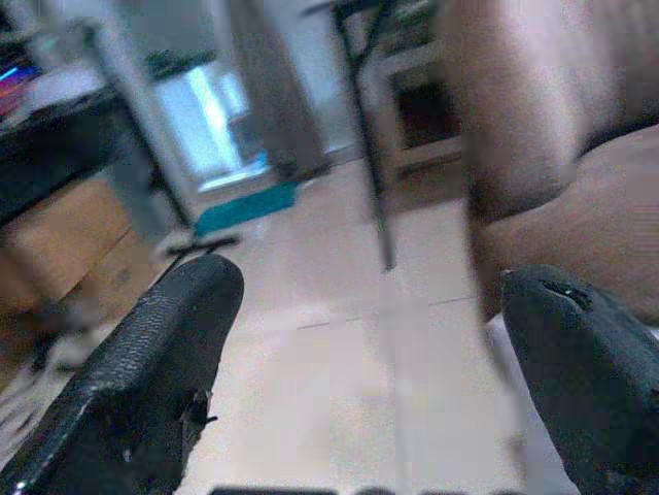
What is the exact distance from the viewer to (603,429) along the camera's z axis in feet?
0.215

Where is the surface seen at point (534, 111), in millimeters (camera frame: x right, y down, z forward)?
(273, -188, 563)

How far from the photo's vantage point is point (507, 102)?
21.59 inches

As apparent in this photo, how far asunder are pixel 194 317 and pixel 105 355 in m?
0.016

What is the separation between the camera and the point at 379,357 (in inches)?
36.98

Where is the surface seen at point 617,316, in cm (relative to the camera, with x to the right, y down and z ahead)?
(4.8, 1.1, 7.0)

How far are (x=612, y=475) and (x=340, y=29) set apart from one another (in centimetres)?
98.2

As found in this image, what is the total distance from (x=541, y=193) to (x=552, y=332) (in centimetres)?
58.4

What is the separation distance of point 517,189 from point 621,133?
0.321 meters

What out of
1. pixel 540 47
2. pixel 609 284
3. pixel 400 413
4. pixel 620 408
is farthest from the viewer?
pixel 400 413

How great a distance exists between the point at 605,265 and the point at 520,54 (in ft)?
1.018

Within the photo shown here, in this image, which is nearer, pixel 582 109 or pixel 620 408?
pixel 620 408

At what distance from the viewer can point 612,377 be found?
0.210 feet

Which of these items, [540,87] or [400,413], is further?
[400,413]

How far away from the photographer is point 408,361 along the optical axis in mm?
905

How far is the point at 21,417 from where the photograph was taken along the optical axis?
44.27 inches

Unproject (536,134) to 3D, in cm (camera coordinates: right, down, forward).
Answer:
(27.5, -15.7, 56.4)

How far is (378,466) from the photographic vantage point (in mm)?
738

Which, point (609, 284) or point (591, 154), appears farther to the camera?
point (591, 154)

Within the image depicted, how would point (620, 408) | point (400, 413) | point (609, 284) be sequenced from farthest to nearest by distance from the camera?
point (400, 413) > point (609, 284) > point (620, 408)

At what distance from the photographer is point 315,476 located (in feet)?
2.479

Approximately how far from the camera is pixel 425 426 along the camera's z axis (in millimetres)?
774
